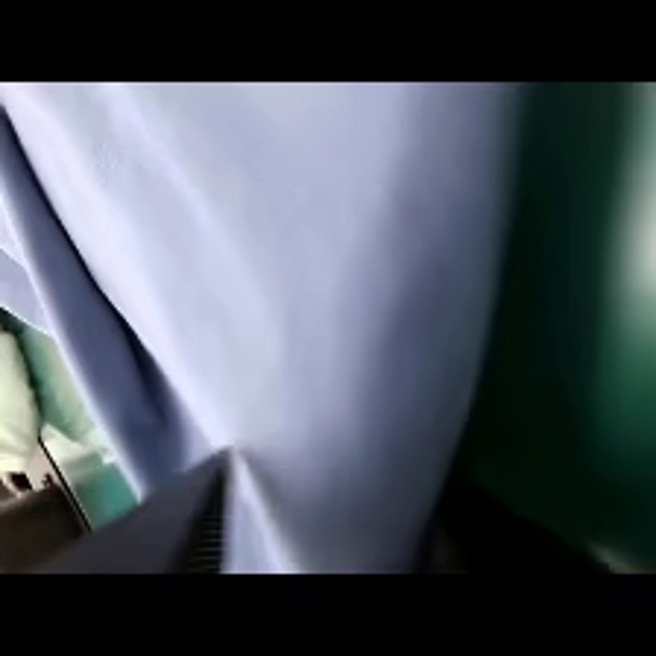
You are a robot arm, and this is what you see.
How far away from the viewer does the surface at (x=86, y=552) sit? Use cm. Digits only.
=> 10.7
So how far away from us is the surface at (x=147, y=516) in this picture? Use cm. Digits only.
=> 12.2
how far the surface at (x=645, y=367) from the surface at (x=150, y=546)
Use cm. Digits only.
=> 7.8
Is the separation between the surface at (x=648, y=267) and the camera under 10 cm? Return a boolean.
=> true
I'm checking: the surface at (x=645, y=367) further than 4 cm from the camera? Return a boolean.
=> true
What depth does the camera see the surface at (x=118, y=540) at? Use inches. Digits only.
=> 4.4
